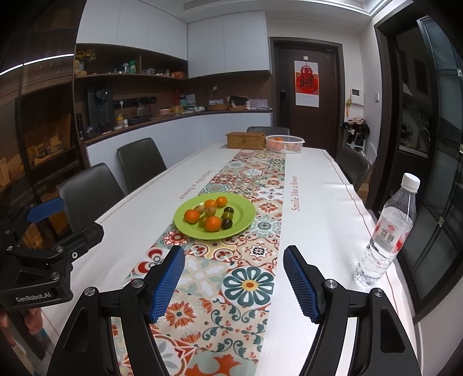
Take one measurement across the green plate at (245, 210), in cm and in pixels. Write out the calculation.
Real span: about 21.7 cm
Edge pixels: (174, 220), (255, 212)
Span in the image = sqrt((255 - 174)^2 + (220 - 212)^2) = 81 px
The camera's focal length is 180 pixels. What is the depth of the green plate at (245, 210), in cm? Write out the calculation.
Distance = focal length * real span / span in the image = 180 * 21.7 / 81 = 48.2 cm
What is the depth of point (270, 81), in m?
1.88
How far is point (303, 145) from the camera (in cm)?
234.2
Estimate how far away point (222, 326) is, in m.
0.23
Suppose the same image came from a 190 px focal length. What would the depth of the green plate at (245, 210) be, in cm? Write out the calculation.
Distance = focal length * real span / span in the image = 190 * 21.7 / 81 = 50.9 cm
